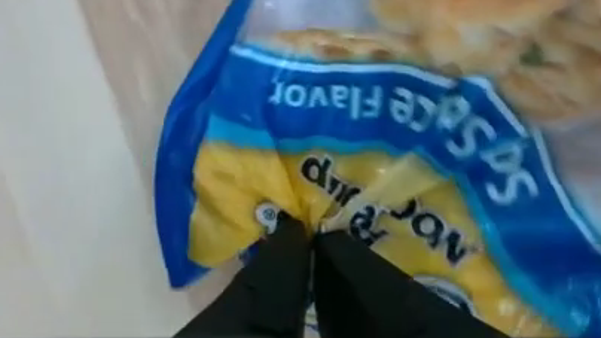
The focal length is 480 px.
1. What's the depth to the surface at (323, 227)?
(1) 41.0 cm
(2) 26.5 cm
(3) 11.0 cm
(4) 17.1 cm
(3)
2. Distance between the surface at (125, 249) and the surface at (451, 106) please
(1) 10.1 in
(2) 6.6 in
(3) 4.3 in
(3)
